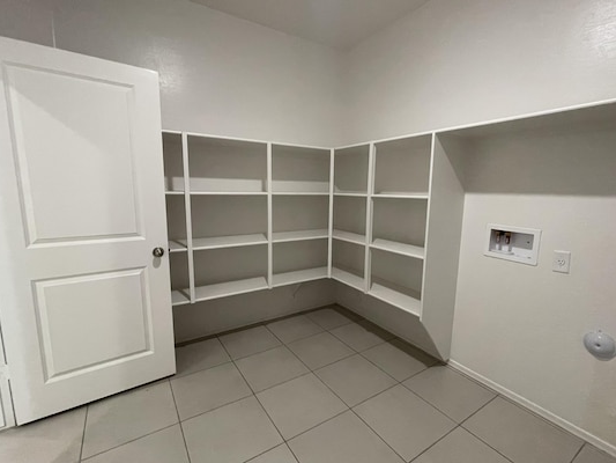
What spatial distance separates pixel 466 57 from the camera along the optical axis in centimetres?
192

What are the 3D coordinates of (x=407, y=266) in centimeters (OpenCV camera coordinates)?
(89, 31, 245)

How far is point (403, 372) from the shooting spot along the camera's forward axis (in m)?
2.14

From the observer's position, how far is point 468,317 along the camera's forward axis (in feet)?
6.80

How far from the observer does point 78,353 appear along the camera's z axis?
1.81 m

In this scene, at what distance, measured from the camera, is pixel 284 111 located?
275 cm

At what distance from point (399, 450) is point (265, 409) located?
828 mm

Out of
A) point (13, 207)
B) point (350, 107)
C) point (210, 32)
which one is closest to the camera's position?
point (13, 207)

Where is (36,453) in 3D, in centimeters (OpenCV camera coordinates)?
(-142, 116, 155)

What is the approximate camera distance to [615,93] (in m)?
1.32

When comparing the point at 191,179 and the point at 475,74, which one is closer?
the point at 475,74

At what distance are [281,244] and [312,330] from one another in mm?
912

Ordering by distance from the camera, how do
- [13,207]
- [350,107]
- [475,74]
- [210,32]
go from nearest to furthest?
[13,207] < [475,74] < [210,32] < [350,107]

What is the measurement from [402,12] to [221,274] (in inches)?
107

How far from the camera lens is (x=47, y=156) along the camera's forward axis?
1.62 m

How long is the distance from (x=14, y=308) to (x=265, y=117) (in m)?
2.18

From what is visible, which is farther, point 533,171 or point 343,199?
point 343,199

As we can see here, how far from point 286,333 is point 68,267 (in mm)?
1742

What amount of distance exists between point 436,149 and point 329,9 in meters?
1.50

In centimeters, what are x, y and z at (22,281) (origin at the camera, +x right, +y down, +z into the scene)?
(-157, 28, 164)

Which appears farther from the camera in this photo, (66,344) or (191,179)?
(191,179)

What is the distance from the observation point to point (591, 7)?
53.8 inches

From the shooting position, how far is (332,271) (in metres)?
2.93
